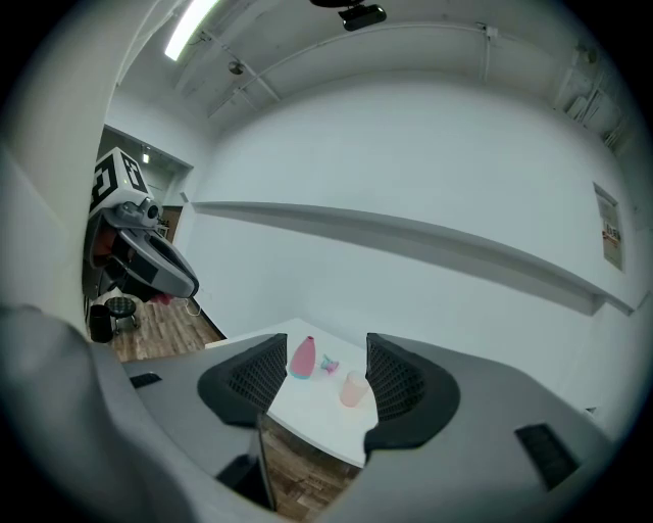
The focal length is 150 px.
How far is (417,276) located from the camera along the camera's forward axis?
75.3 cm

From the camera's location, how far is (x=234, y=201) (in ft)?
4.636

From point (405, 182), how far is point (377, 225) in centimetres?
29.2

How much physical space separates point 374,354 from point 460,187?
2.976 ft

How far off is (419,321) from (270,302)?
40.82 inches

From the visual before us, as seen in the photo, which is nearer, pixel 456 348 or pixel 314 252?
pixel 456 348

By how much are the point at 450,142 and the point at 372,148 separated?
46.6 centimetres

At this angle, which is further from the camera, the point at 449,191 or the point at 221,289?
the point at 221,289

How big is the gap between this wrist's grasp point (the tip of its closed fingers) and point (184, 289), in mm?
156

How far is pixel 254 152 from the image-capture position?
142.4cm

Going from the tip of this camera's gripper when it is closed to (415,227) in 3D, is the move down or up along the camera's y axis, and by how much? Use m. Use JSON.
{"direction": "up", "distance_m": 0.217}

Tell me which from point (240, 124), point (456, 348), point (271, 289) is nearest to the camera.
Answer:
point (456, 348)

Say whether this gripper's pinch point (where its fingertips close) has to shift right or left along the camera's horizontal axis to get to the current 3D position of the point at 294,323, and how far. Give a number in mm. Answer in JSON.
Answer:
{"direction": "left", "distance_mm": 177}

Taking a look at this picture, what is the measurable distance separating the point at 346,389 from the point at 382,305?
510 mm

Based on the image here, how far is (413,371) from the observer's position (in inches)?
2.09

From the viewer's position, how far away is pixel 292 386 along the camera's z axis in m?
0.410

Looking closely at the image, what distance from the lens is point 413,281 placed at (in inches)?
29.82

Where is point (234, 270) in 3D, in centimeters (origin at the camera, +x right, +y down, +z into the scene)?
(-93.6, 11.9, 147.0)

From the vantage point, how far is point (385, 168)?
0.771m

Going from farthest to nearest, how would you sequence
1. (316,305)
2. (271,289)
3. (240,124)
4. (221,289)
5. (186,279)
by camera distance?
(240,124), (221,289), (271,289), (316,305), (186,279)

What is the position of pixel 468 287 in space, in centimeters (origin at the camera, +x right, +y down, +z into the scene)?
(73.7, 14.8, 62.0)

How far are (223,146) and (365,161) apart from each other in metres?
2.618

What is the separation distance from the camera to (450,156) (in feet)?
2.007

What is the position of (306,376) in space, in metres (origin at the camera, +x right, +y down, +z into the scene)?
(-0.063, 0.406, 0.459)

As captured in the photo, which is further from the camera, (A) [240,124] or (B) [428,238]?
(A) [240,124]

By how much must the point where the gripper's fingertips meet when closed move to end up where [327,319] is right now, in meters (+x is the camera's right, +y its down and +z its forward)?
(0.021, 0.329, 0.835)

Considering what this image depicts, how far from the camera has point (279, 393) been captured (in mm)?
364
